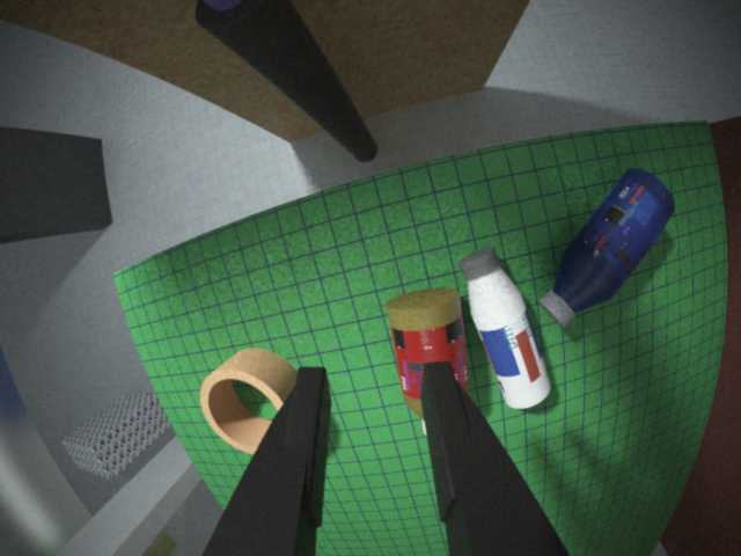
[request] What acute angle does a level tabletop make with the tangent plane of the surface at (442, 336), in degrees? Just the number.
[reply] 22
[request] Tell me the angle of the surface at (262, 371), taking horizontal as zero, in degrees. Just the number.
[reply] 90
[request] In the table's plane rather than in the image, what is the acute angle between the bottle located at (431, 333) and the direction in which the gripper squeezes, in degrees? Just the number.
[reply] 81
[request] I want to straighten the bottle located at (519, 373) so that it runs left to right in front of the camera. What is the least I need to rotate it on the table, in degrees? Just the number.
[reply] 63
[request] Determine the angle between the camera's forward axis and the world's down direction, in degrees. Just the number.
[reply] 13
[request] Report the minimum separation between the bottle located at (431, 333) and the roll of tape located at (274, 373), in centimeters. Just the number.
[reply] 9
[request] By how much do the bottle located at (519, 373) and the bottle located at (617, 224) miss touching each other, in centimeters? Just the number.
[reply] 1
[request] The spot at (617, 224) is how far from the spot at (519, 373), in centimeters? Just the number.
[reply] 14
